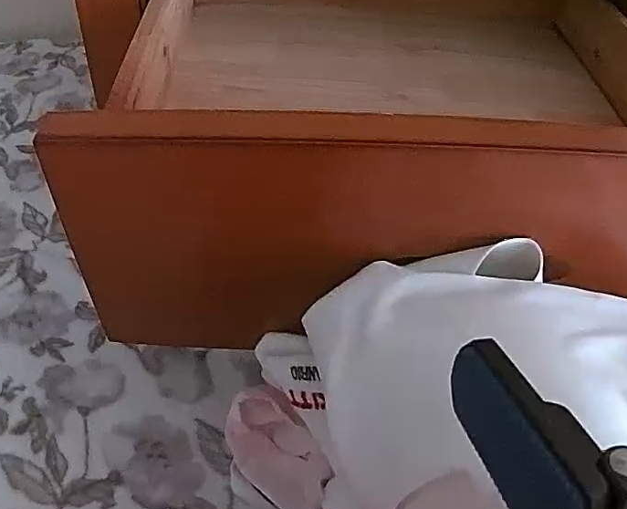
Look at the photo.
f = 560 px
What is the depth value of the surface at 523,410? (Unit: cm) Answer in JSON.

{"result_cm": 9.1}

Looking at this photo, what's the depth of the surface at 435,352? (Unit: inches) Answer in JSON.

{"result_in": 8.0}

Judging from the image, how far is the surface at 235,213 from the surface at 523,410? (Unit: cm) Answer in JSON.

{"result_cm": 15.1}

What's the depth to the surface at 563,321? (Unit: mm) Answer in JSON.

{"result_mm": 200}

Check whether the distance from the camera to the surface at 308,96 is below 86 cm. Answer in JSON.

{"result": true}

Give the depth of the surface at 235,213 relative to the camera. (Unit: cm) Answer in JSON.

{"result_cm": 21.9}

